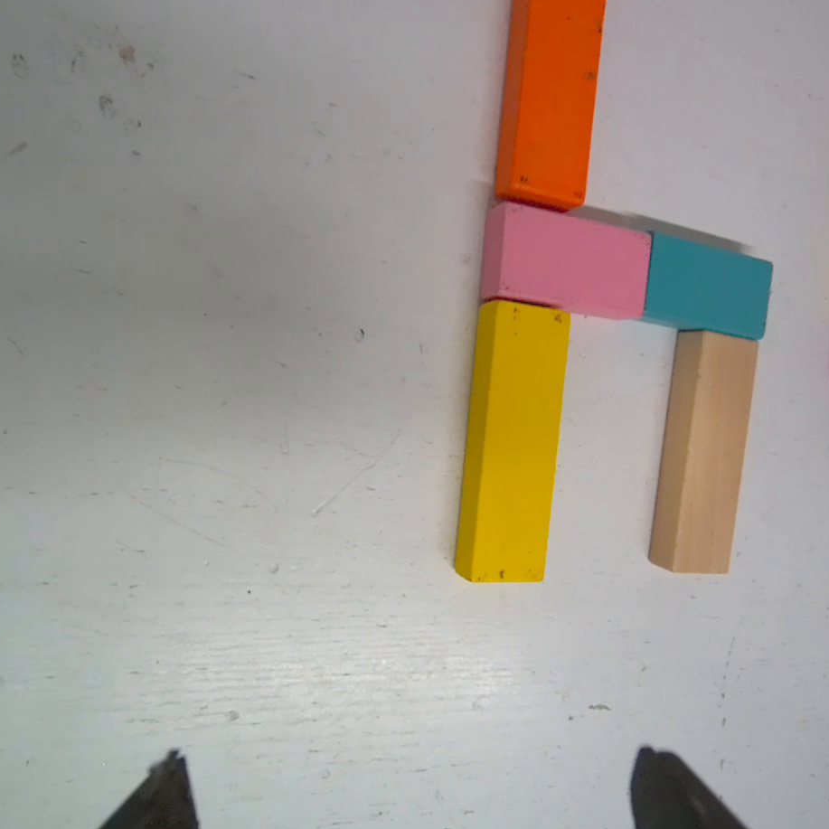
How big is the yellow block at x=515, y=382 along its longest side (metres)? 0.09
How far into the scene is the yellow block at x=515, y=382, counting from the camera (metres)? 0.20
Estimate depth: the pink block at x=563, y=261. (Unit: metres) 0.20
